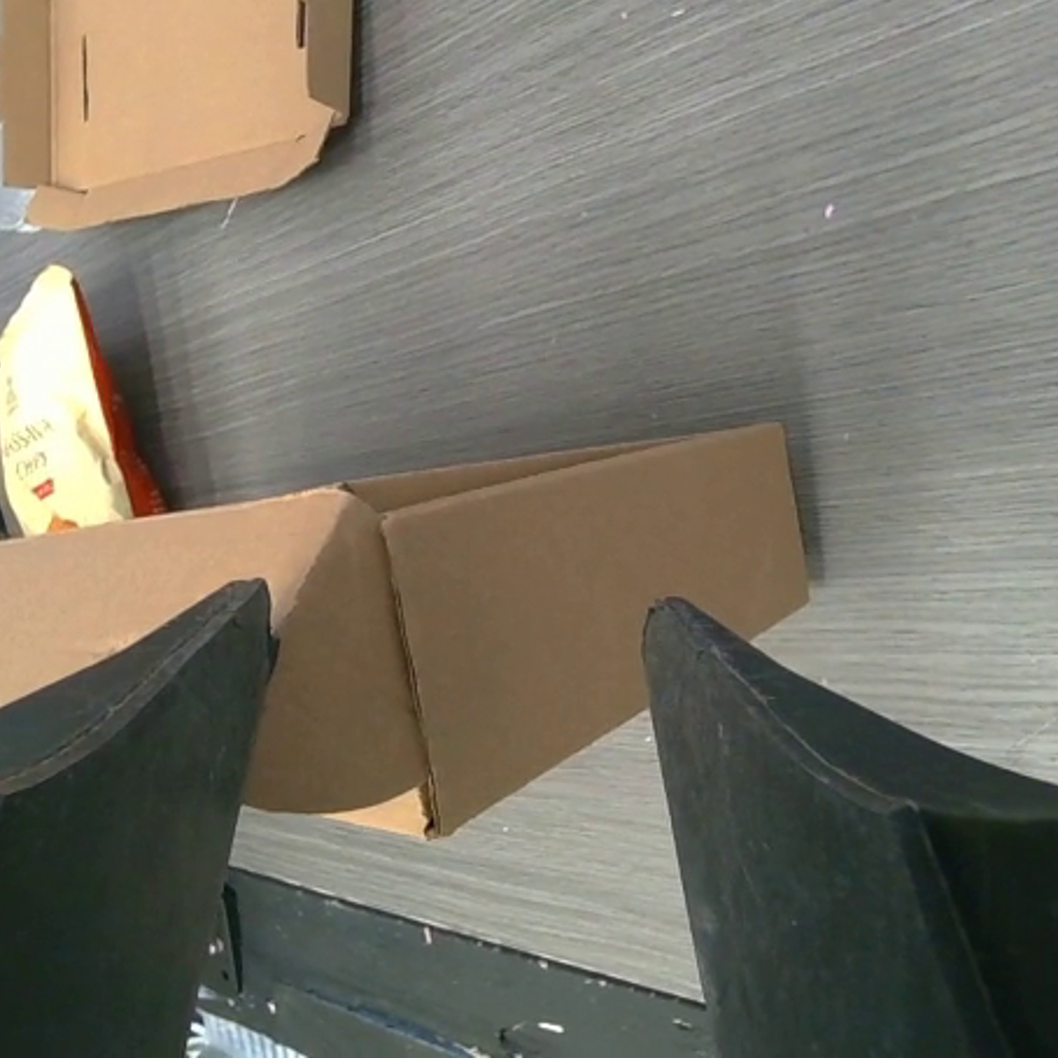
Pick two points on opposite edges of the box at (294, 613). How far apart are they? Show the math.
Physical size ≈ 6.1 cm
Edge pixels: (278, 500), (324, 811)
Apparent size = sqrt((324 - 278)^2 + (811 - 500)^2) = 314 px
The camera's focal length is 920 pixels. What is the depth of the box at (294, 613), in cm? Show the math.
Depth = focal length * physical size / apparent size = 920 * 6.1 / 314 = 17.9 cm
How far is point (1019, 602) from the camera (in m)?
0.27
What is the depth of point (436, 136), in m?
0.39
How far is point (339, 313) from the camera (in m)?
0.44
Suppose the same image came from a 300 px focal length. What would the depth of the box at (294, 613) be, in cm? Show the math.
Depth = focal length * physical size / apparent size = 300 * 6.1 / 314 = 5.8 cm
